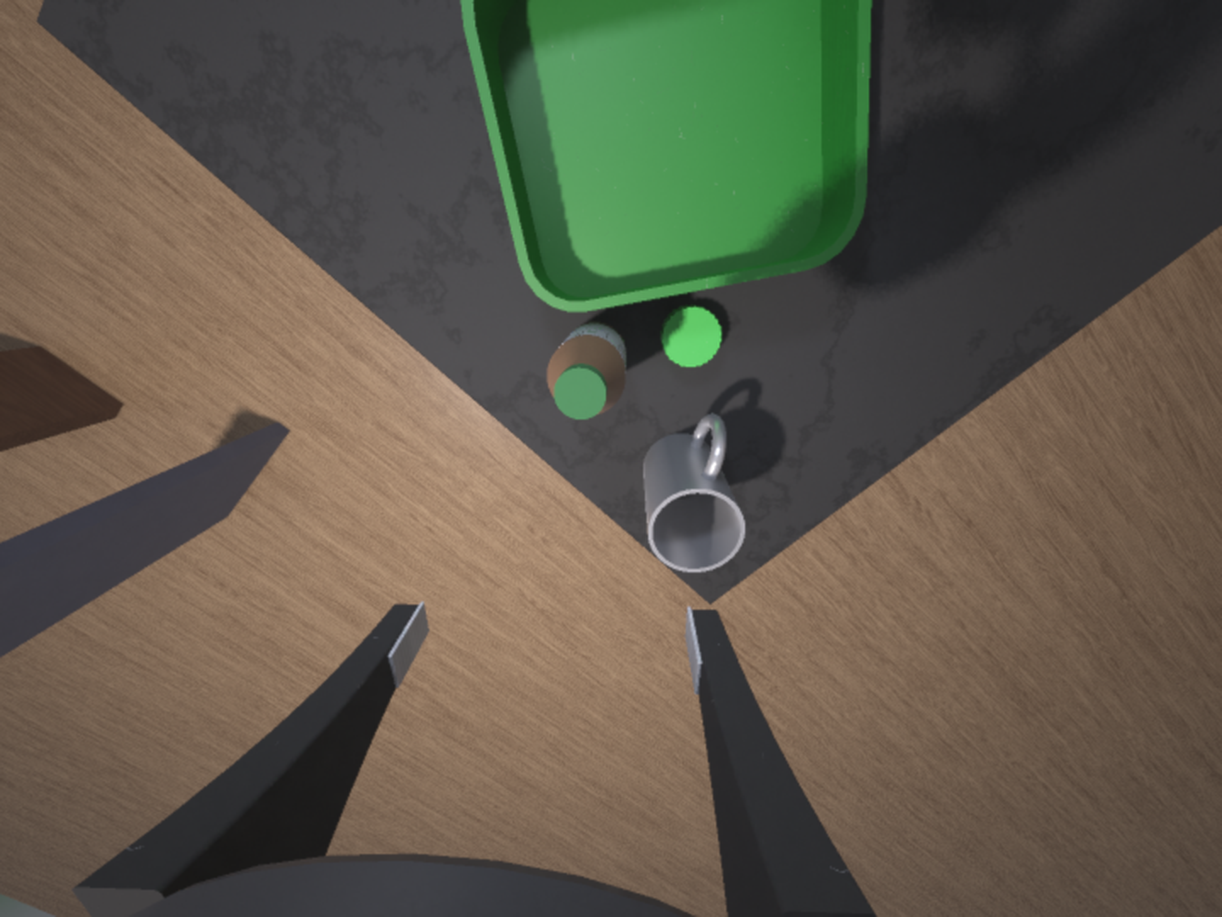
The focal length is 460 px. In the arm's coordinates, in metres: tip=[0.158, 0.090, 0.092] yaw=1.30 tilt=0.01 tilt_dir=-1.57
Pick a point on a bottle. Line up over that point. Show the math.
Bottle: at (582, 379)
Going straight down, the gripper lands at: (598, 410)
Offset right in the picture ≈ -0.006 m
Offset up in the picture ≈ 0.026 m
Picture right, in the arm's axes = (cos(yaw), sin(yaw)) = (cos(1.30), sin(1.30)) = (0.267, 0.964)
Picture up, in the arm's axes = (-sin(yaw), cos(yaw)) = (-0.964, 0.267)
Move = offset right × picture right + offset up × picture up = -0.006 × (0.267, 0.964) + 0.026 × (-0.964, 0.267) = (-0.027, 0.001) m
Goal = tip + move = (0.158, 0.090) + (-0.027, 0.001) = (0.131, 0.091) m
Length of the move = √((-0.027)² + 0.001²) = 0.027 m
Already lined up (within 0.02 m)? 0.027 ≥ 0.02, so no
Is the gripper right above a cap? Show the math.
Cap: at (691, 335)
Going straight down, the gripper lands at: (598, 410)
Offset right in the picture ≈ 0.069 m
Offset up in the picture ≈ 0.036 m
Picture right, in the arm's axes = (cos(yaw), sin(yaw)) = (cos(1.30), sin(1.30)) = (0.267, 0.964)
Picture up, in the arm's axes = (-sin(yaw), cos(yaw)) = (-0.964, 0.267)
Move = offset right × picture right + offset up × picture up = 0.069 × (0.267, 0.964) + 0.036 × (-0.964, 0.267) = (-0.016, 0.076) m
Goal = tip + move = (0.158, 0.090) + (-0.016, 0.076) = (0.142, 0.166) m
Length of the move = √((-0.016)² + 0.076²) = 0.078 m
Lined up (within 0.02 m)? 0.078 ≥ 0.02, so no
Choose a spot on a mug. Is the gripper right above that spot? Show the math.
Mug: at (696, 517)
Going straight down, the gripper lands at: (598, 410)
Offset right in the picture ≈ 0.081 m
Offset up in the picture ≈ -0.115 m
Picture right, in the arm's axes = (cos(yaw), sin(yaw)) = (cos(1.30), sin(1.30)) = (0.267, 0.964)
Picture up, in the arm's axes = (-sin(yaw), cos(yaw)) = (-0.964, 0.267)
Move = offset right × picture right + offset up × picture up = 0.081 × (0.267, 0.964) + (-0.115) × (-0.964, 0.267) = (0.132, 0.047) m
Goal = tip + move = (0.158, 0.090) + (0.132, 0.047) = (0.290, 0.137) m
Length of the move = √(0.132² + 0.047²) = 0.140 m
Lined up (within 0.02 m)? 0.140 ≥ 0.02, so no
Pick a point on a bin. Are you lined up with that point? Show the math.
Bin: at (672, 138)
Going straight down, the gripper lands at: (598, 410)
Offset right in the picture ≈ 0.048 m
Offset up in the picture ≈ 0.170 m
Picture right, in the arm's axes = (cos(yaw), sin(yaw)) = (cos(1.30), sin(1.30)) = (0.267, 0.964)
Picture up, in the arm's axes = (-sin(yaw), cos(yaw)) = (-0.964, 0.267)
Move = offset right × picture right + offset up × picture up = 0.048 × (0.267, 0.964) + 0.170 × (-0.964, 0.267) = (-0.151, 0.092) m
Goal = tip + move = (0.158, 0.090) + (-0.151, 0.092) = (0.007, 0.182) m
Length of the move = √((-0.151)² + 0.092²) = 0.177 m
Lined up (within 0.02 m)? 0.177 ≥ 0.02, so no
